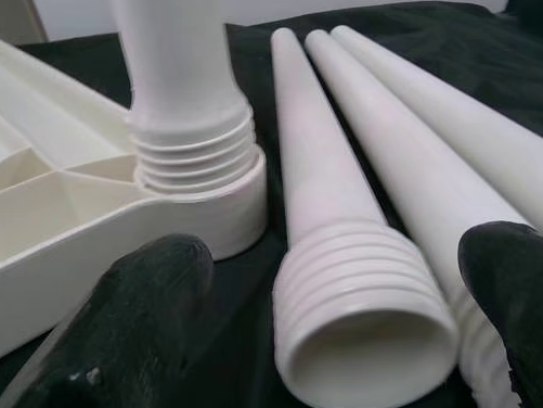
<question>Can you tell how far point (234,107) is from the camera? In centimeters, please. Tell me briefly.</question>
<answer>From where the picture was taken, point (234,107) is about 16.4 centimeters away.</answer>
<question>Can you tell how far point (438,406) is from the camera? In centimeters, please. Tell me briefly.</question>
<answer>From where the picture was taken, point (438,406) is about 12.2 centimeters away.</answer>
<question>Can you tell how far point (182,322) is from the camera? In centimeters, please. Tell me briefly.</question>
<answer>From where the picture was taken, point (182,322) is about 8.4 centimeters away.</answer>
<question>Can you tell how far point (119,0) is from the camera? In centimeters, please. Tell me briefly.</question>
<answer>From where the picture was taken, point (119,0) is about 13.8 centimeters away.</answer>
